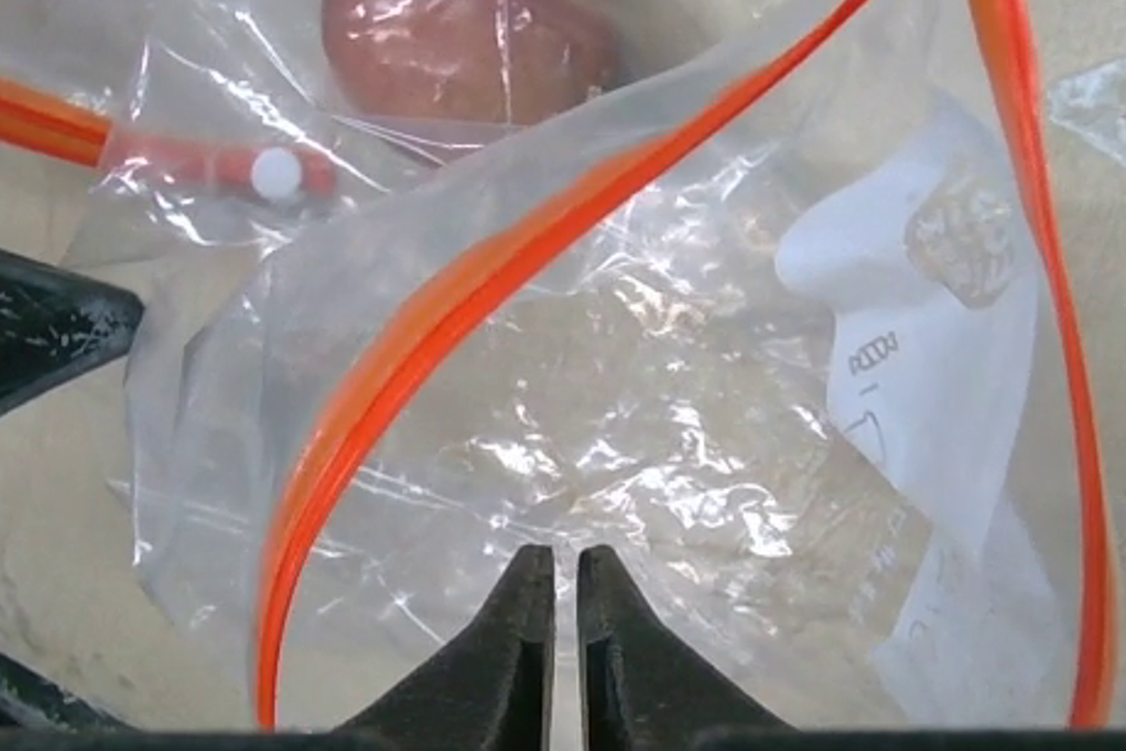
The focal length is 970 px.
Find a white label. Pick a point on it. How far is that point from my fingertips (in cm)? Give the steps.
Where the fingertips would meet: at (565, 564), depth ≈ 15.0 cm
White label: at (918, 254), depth ≈ 19.5 cm
Ahead = object depth - fingertip depth = 19.5 - 15.0 = 4.5 cm
Right of the fingertips ≈ 7.1 cm
Down from the fingertips ≈ -5.8 cm
Distance = √(ahead² + right² + down²) = √(4.5² + 7.1² + (-5.8)²) = 10.2 cm
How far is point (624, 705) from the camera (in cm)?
8.5
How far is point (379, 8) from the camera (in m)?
0.215
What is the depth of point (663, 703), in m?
0.085
